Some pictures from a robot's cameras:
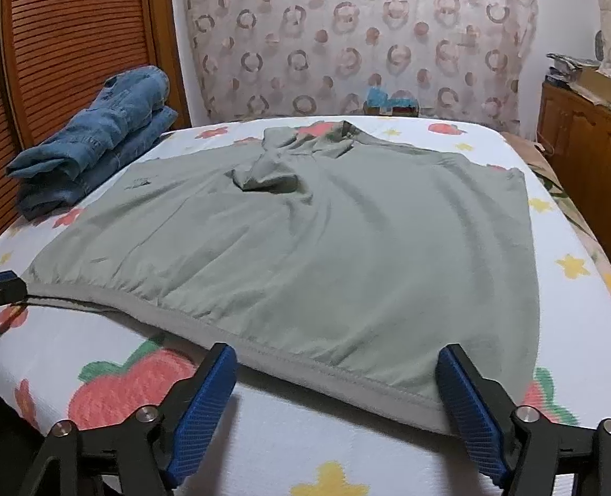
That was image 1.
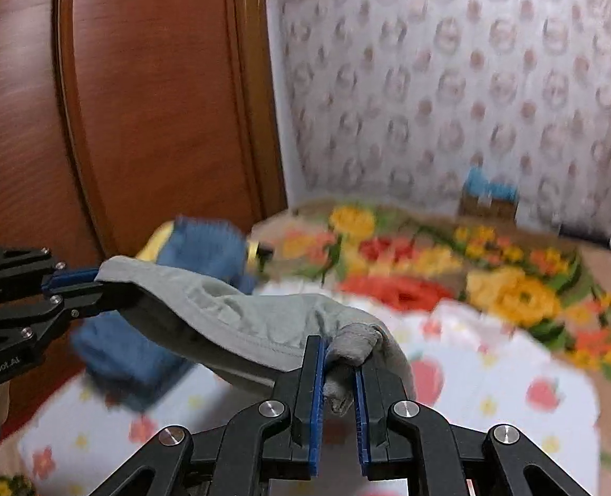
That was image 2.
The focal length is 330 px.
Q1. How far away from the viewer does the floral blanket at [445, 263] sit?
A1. Depth: 104.7 centimetres.

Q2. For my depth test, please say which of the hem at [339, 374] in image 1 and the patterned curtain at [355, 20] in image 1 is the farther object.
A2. The patterned curtain, it's more distant.

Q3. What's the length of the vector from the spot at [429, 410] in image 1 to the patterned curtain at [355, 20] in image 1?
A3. Around 220.5 centimetres.

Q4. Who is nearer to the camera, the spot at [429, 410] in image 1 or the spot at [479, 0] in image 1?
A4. That's the spot at [429, 410] in image 1.

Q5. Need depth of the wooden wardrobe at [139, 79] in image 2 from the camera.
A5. Roughly 81.5 centimetres.

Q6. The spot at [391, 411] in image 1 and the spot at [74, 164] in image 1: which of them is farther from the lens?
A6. That would be the spot at [74, 164] in image 1.

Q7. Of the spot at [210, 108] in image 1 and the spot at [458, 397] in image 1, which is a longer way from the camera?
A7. It would be the spot at [210, 108] in image 1.

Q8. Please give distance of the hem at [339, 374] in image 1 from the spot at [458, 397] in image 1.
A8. My estimate is 4.6 centimetres.

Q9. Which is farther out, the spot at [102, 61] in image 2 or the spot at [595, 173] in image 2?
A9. The spot at [595, 173] in image 2 is more distant.

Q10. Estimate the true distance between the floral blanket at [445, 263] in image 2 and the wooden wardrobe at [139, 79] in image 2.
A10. They're about 115.8 centimetres apart.

